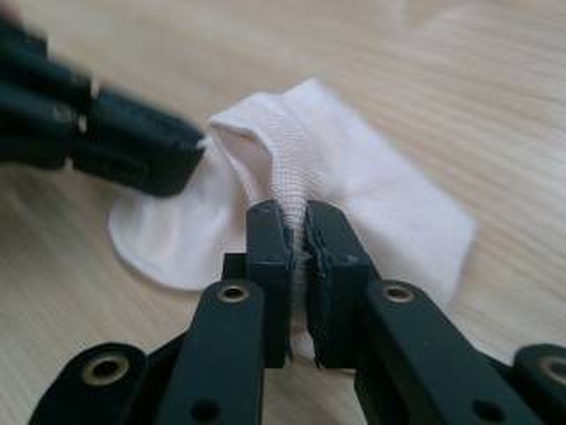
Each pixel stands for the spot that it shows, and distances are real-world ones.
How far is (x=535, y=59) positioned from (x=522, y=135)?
0.048 m

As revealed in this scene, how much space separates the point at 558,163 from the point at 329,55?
0.109 meters

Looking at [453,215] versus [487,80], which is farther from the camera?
[487,80]

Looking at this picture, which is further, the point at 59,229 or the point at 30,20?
the point at 30,20

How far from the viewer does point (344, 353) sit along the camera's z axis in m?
0.077

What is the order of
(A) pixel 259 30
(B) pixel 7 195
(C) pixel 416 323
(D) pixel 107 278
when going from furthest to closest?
1. (A) pixel 259 30
2. (B) pixel 7 195
3. (D) pixel 107 278
4. (C) pixel 416 323

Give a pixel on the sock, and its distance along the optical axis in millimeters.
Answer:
[382,193], 114 millimeters

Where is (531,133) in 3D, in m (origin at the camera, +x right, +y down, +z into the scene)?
(0.094, -0.030, 0.151)

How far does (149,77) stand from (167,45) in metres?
0.029

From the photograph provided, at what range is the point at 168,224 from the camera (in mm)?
131

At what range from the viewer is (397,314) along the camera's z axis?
0.211ft

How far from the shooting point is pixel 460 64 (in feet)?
0.582

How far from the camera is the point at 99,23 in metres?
0.242

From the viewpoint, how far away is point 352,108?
170 mm

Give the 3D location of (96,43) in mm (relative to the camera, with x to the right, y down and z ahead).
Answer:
(-115, -104, 229)

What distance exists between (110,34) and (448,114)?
203 millimetres

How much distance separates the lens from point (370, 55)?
189 mm

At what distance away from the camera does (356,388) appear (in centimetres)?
7.5
